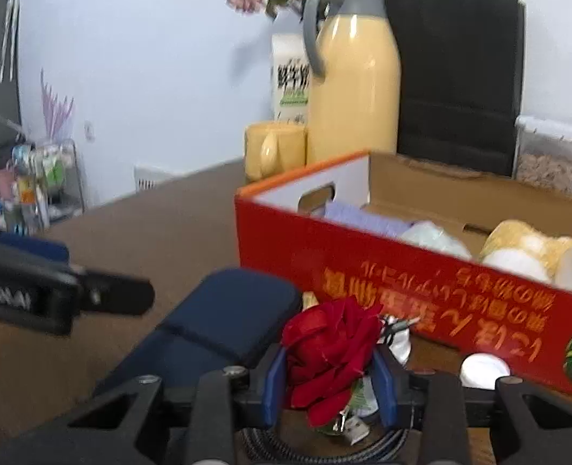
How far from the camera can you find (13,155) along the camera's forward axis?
168.8 centimetres

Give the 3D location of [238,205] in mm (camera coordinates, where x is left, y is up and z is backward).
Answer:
(38, 21, -314)

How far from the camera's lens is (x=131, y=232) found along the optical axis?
1.456ft

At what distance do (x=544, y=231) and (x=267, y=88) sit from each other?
2.438 feet

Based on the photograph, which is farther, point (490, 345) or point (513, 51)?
point (513, 51)

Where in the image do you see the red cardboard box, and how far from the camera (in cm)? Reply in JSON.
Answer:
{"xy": [436, 295], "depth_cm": 22.8}

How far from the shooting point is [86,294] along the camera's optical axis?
0.472 feet

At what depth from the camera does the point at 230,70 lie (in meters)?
0.989

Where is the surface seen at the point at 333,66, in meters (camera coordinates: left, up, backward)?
(-0.061, 0.233, -0.526)

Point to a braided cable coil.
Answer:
(372, 446)

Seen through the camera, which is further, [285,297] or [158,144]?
[158,144]

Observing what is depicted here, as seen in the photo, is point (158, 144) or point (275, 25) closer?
point (275, 25)

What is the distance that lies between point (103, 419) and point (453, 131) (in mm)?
631

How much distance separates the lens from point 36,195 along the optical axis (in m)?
1.597

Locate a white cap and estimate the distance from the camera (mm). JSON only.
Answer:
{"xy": [484, 367], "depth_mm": 208}

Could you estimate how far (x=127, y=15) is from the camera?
3.918 feet

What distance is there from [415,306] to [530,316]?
7.5cm

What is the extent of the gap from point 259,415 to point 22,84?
284.7cm

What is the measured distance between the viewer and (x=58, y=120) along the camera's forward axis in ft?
5.825

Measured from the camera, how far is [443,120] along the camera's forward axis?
23.35 inches
